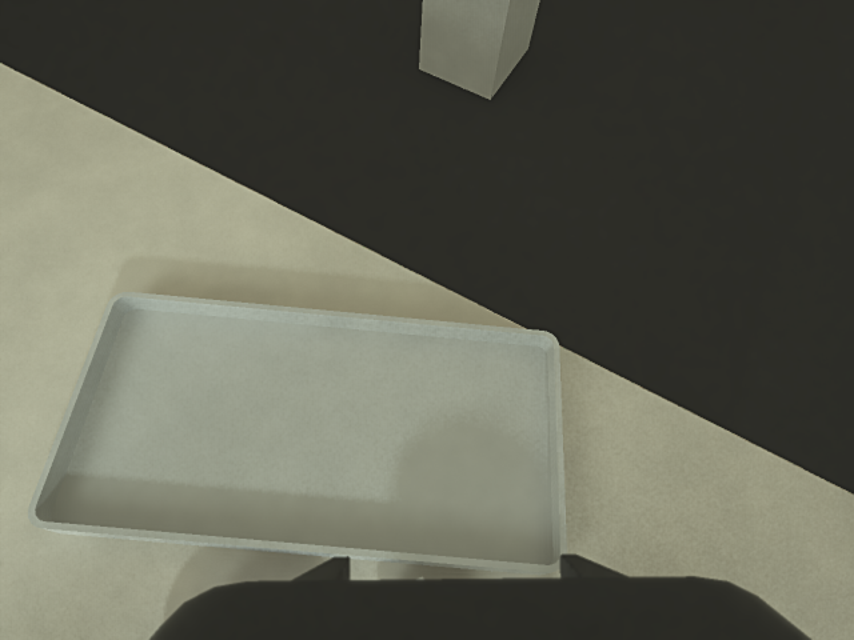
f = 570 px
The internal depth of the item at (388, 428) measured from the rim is 0.019 meters.
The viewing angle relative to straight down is 28 deg.
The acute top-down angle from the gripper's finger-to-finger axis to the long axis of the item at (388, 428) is 5 deg.
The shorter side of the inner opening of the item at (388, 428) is 0.155 meters.
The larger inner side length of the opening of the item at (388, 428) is 0.317 meters.
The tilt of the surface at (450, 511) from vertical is 90 deg.
